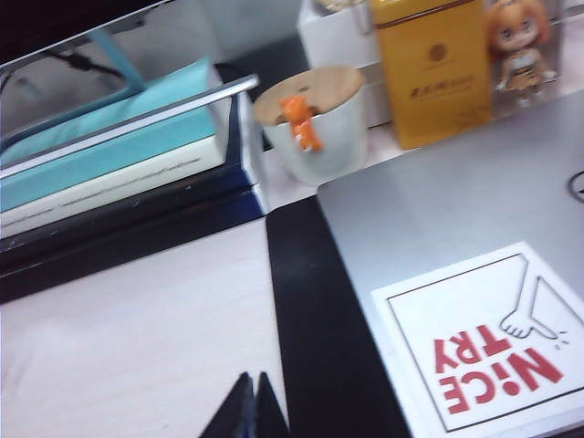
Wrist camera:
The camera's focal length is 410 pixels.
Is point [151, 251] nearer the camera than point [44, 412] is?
No.
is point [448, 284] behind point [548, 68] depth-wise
No.
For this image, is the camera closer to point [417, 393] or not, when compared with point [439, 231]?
Yes.
